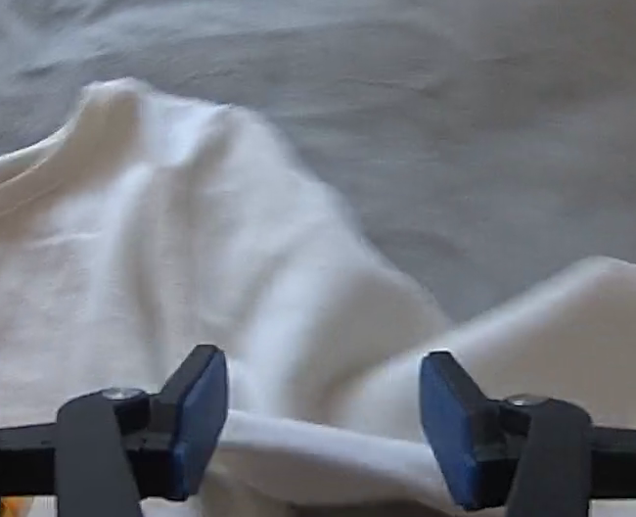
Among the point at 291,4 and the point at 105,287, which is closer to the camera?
the point at 105,287

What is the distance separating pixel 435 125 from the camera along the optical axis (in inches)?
11.33

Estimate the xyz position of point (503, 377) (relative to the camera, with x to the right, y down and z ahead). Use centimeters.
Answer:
(4.7, 3.1, 18.2)

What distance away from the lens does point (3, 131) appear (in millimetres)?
308

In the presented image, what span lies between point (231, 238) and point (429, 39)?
15.6 centimetres

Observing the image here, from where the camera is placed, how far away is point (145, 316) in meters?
0.211

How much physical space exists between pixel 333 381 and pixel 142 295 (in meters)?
0.066

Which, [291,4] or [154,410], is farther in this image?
[291,4]

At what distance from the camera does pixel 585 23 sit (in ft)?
1.037

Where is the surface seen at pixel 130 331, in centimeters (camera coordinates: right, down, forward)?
(-5.5, 2.2, 20.8)

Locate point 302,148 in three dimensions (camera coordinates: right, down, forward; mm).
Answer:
(-6, -44, 286)

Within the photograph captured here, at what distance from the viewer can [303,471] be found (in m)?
0.161

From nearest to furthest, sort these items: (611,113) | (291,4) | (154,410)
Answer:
(154,410)
(611,113)
(291,4)

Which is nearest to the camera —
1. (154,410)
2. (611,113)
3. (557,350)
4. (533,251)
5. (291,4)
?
(154,410)

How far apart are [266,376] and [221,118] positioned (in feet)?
0.351

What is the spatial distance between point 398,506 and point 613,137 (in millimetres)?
175

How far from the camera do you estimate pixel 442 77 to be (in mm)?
304

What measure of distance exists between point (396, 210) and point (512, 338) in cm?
9.2

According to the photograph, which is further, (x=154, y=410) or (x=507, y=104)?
(x=507, y=104)

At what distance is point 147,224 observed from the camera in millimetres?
225

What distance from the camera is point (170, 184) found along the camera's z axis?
0.230 metres

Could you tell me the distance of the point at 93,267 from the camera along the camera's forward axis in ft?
0.740

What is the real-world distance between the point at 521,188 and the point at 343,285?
102 millimetres
